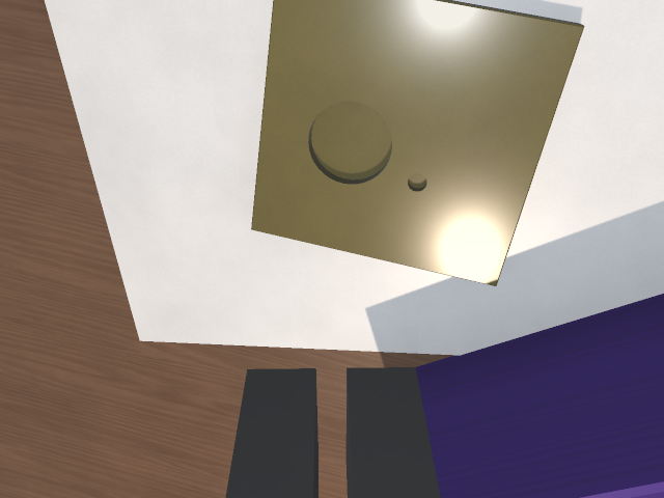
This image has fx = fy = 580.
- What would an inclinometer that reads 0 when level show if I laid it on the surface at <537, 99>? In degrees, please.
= 0
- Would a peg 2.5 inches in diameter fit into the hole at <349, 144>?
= No.
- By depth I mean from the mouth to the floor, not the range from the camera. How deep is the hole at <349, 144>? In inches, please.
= 0.2
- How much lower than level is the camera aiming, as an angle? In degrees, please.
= 61
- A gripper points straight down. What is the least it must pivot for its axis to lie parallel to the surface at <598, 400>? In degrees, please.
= 0
